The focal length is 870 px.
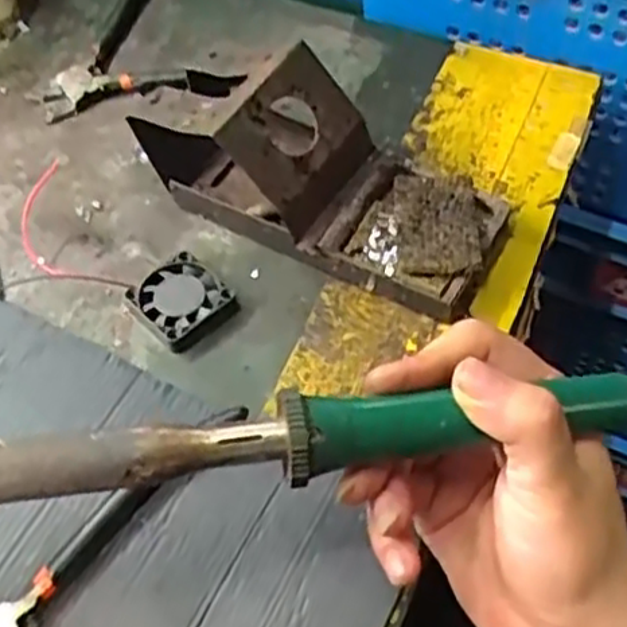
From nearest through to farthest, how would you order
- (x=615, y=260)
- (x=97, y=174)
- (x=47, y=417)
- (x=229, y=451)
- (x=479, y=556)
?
1. (x=229, y=451)
2. (x=479, y=556)
3. (x=47, y=417)
4. (x=97, y=174)
5. (x=615, y=260)

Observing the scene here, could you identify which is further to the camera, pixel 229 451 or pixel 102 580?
pixel 102 580

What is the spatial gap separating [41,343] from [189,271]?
0.251 ft

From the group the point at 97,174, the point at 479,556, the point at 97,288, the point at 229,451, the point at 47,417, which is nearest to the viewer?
the point at 229,451

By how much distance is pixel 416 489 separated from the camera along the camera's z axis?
332 millimetres

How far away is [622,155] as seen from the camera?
0.569 metres

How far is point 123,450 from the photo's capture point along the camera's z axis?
0.902 ft

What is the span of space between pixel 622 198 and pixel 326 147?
0.276 meters

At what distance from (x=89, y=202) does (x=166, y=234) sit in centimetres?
4.8

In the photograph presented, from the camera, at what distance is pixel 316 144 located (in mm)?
408

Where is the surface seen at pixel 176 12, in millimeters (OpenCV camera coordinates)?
(-84, -185, 538)

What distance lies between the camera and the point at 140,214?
45.8 cm

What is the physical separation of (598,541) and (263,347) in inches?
7.06

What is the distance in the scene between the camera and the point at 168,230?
0.453m

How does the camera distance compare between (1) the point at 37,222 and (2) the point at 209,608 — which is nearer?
(2) the point at 209,608

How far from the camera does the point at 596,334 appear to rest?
2.360 ft

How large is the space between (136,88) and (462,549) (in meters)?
0.323

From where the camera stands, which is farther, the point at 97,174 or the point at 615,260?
the point at 615,260

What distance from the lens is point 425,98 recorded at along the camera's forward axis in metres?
0.504

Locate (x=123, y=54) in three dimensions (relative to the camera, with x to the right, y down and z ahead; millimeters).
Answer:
(-116, -158, 535)

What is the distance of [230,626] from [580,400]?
15.7 cm

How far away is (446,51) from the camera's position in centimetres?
53.4

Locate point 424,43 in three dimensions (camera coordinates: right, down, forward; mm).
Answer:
(69, -168, 540)
